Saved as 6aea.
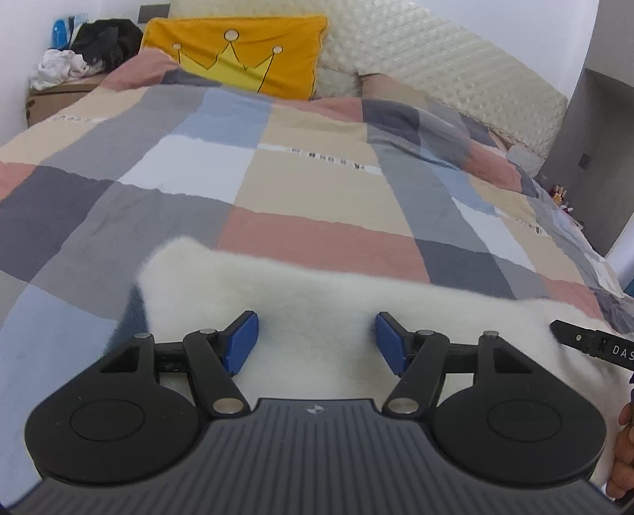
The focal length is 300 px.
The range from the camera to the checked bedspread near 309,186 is 445 mm.
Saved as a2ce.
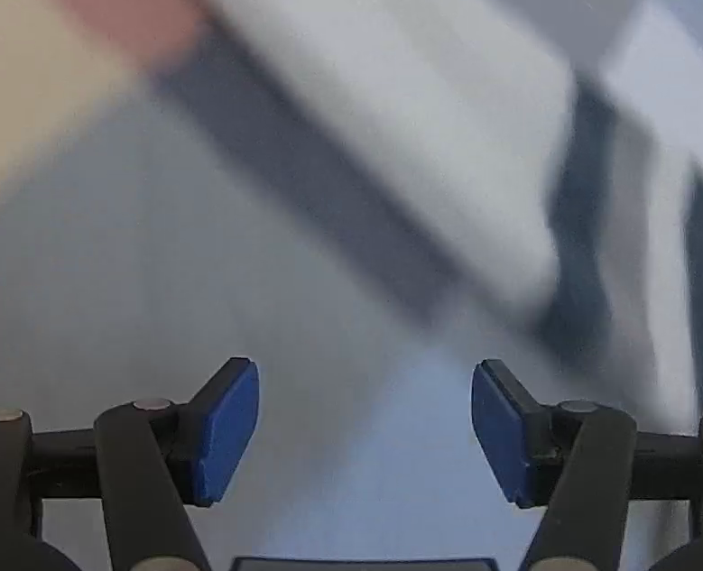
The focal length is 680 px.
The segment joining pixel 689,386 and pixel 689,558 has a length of 293 mm.
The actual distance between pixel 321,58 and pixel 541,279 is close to 140 mm.
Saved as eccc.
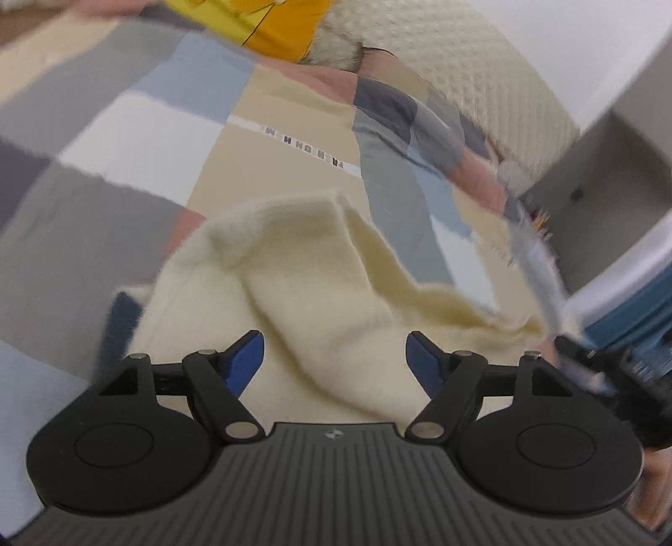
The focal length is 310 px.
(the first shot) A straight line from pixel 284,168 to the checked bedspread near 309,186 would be 61 mm long.
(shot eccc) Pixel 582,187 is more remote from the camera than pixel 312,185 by 907 mm.
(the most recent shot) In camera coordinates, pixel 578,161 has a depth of 1215 mm.
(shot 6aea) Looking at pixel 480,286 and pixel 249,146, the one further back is pixel 249,146.
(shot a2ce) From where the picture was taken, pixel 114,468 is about 85 mm away.
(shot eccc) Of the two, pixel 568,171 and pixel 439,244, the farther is pixel 568,171.
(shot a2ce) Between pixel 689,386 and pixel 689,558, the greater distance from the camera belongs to pixel 689,386.
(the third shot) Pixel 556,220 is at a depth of 1525 mm.
